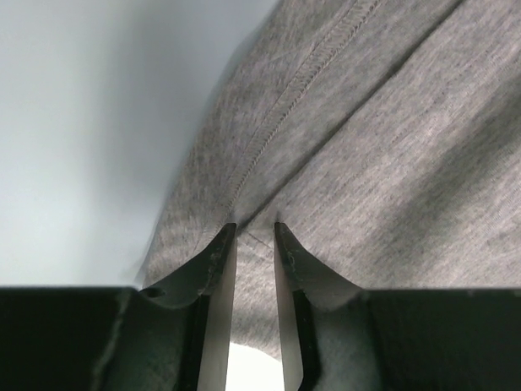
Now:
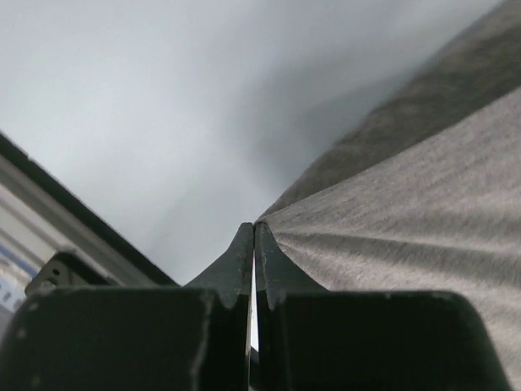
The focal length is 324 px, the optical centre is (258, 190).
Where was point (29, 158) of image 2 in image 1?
out of view
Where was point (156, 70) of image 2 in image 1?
out of view
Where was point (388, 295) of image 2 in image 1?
on the gripper
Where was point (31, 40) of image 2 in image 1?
out of view
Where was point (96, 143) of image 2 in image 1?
out of view
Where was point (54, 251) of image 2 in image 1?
out of view
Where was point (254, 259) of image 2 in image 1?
on the gripper
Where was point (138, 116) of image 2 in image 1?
out of view
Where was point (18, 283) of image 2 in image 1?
out of view
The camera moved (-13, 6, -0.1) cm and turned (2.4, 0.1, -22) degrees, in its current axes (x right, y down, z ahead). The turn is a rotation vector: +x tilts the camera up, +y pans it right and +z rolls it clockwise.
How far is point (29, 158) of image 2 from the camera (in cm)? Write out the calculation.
Same point in image 1: out of view, so can't triangulate
Depth ≈ 21.4 cm
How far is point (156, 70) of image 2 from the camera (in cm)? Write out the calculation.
Same point in image 1: out of view, so can't triangulate
Depth ≈ 17.8 cm
